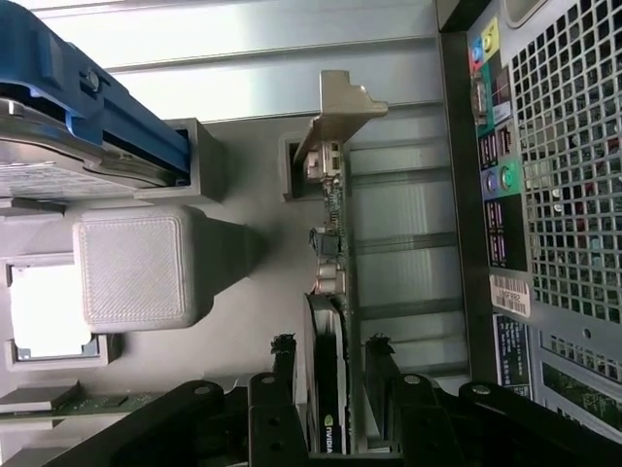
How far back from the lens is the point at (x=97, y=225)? 8.5 cm
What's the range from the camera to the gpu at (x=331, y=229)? 16.7 cm
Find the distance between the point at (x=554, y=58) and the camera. 14.6 cm
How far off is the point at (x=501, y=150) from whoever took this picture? 19.0 cm
